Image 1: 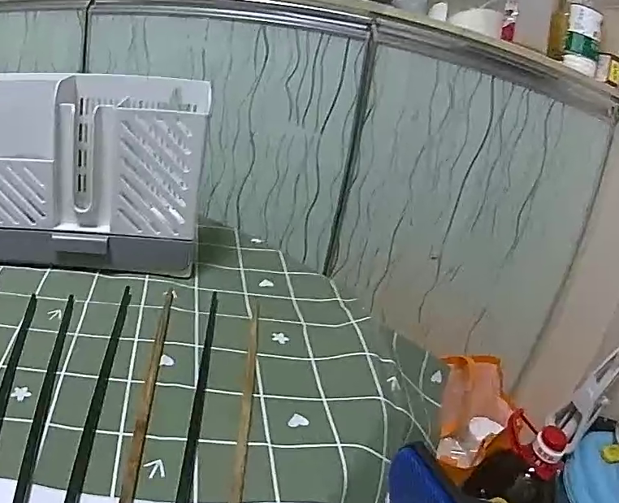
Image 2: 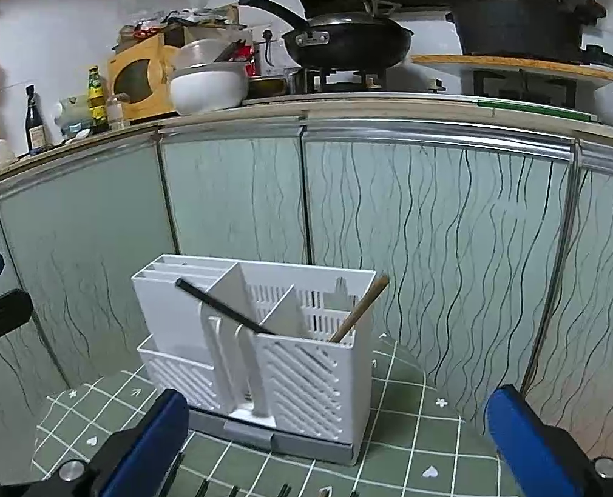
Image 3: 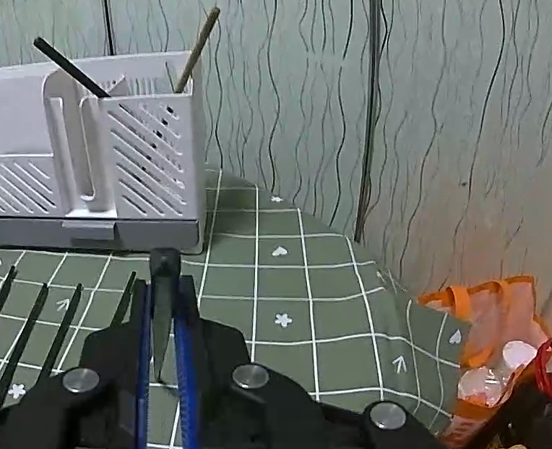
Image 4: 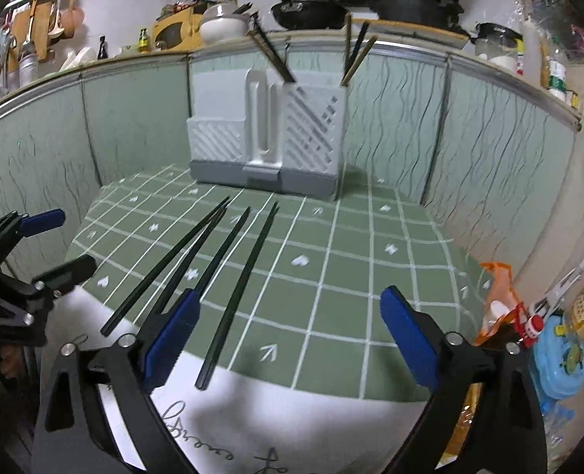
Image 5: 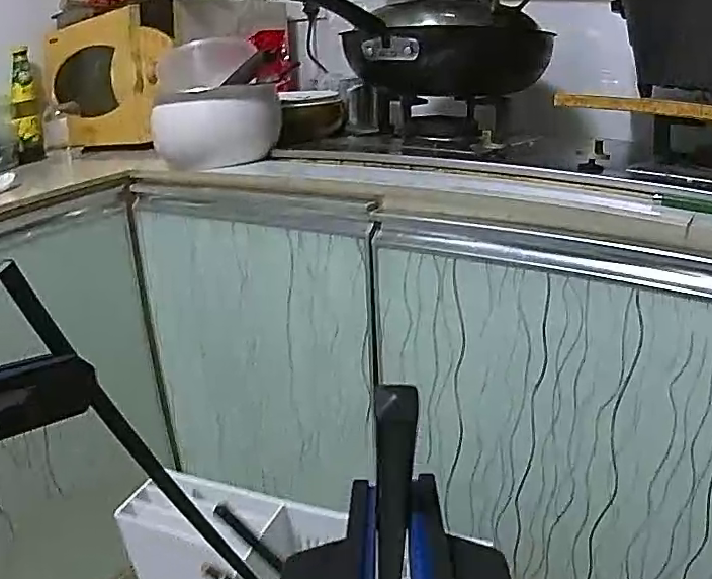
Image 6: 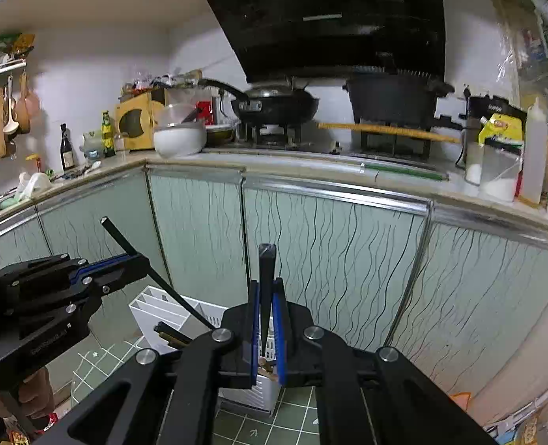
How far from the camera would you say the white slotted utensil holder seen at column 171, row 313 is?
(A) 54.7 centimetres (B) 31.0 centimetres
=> B
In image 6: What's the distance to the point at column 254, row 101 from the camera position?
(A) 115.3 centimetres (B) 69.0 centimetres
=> B
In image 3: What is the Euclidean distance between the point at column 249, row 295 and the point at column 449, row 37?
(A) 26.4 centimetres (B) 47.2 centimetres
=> B
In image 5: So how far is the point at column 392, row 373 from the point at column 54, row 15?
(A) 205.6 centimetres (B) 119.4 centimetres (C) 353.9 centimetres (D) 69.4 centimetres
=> B
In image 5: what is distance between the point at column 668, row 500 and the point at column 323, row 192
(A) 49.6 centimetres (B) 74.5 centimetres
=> A
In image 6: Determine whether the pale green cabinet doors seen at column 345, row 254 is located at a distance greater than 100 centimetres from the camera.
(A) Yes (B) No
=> B
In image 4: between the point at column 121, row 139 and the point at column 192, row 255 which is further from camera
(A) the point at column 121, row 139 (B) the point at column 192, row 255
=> A
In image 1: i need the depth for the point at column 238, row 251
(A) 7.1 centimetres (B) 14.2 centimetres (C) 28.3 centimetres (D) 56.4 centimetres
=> D
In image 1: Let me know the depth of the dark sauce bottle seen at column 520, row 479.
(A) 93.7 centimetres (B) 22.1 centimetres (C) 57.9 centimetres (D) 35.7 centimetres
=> C
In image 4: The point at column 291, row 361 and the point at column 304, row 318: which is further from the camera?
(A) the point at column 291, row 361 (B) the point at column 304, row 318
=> B
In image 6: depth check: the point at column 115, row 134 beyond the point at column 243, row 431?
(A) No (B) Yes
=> B
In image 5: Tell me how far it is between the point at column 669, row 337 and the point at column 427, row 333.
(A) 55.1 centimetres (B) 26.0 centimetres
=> B
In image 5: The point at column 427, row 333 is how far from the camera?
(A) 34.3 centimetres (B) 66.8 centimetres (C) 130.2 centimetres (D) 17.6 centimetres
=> B
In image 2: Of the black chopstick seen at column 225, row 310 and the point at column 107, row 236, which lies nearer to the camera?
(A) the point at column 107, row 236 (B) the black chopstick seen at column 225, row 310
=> B
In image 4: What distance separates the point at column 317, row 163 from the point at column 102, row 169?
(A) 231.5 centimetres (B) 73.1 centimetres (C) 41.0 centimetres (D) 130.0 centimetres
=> B
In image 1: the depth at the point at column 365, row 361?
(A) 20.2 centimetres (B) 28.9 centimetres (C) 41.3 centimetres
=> C
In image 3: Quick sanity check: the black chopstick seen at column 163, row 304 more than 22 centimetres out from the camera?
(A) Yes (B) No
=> B
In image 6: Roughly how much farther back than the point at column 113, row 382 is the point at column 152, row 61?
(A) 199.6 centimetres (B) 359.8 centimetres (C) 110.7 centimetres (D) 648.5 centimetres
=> C
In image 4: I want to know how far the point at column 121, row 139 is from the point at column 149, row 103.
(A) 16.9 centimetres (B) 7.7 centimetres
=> A
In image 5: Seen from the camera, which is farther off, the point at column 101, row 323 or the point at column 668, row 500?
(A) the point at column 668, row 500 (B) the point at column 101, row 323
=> B
